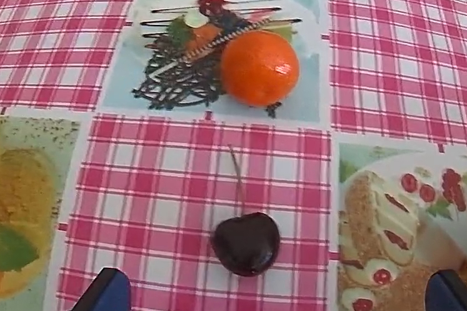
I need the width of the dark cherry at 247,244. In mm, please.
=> 27 millimeters
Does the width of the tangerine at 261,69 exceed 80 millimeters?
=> no
